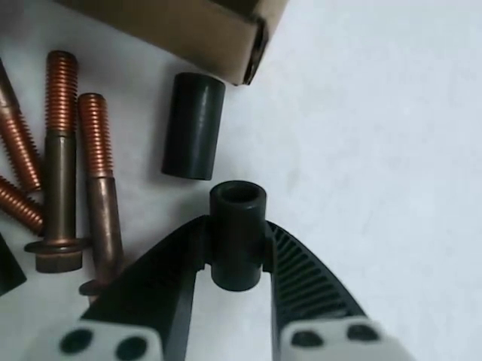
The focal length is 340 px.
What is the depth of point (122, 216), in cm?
12.9
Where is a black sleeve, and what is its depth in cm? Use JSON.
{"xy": [239, 211], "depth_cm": 10.7}
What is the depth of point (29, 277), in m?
0.129
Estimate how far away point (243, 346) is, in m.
0.136
